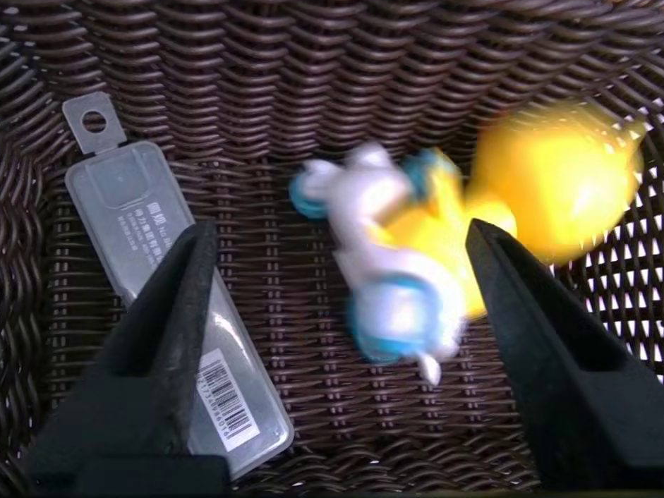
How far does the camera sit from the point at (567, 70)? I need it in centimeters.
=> I'd estimate 17.1 centimeters.
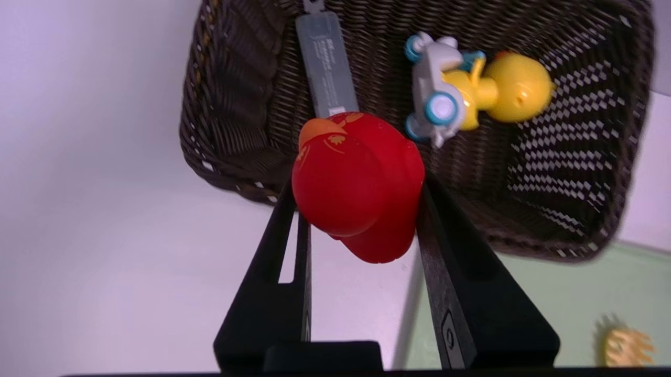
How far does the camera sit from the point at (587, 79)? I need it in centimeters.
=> I'd estimate 26.2 centimeters.
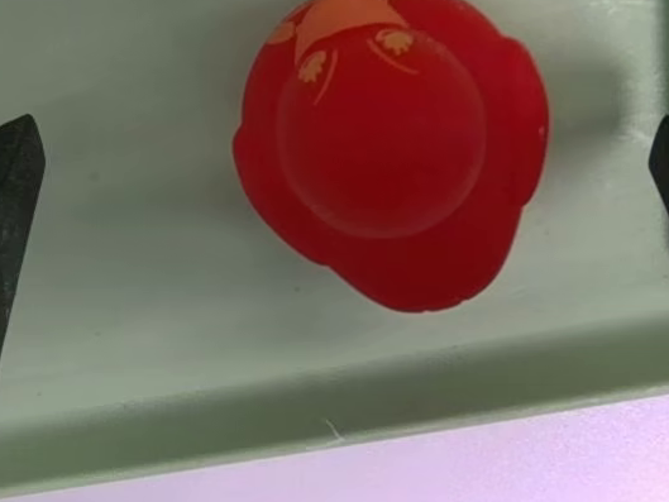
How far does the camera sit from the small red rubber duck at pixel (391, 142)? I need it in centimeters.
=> I'd estimate 10.1 centimeters.
